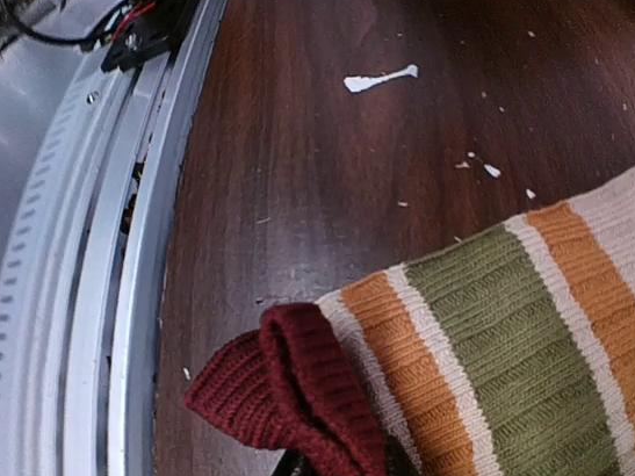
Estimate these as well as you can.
<question>Estimate the distance that separates the striped sock at (543, 350) and the bench at (310, 139).</question>
<answer>about 113 mm</answer>
<question>Tell me if the bench at (310, 139) is nearer to the camera than 60 mm.</question>
<answer>no</answer>
<question>the depth at the metal rail at (114, 269)?</question>
<answer>about 159 mm</answer>
<question>How far from the camera would you say the spot at pixel (22, 130) is?</question>
<answer>about 267 mm</answer>
<question>Let me check the distance from the white scrap at (380, 79) to the metal rail at (114, 269).</question>
<answer>about 141 mm</answer>
<question>Estimate the distance from the camera to the spot at pixel (613, 269).</question>
<answer>about 86 mm</answer>
<question>For this image, determine the depth of the striped sock at (543, 350).</question>
<answer>about 84 mm</answer>
<question>How far back is the spot at pixel (2, 294) relative to the spot at pixel (350, 267), as seen by the camera?</question>
<answer>about 57 mm</answer>
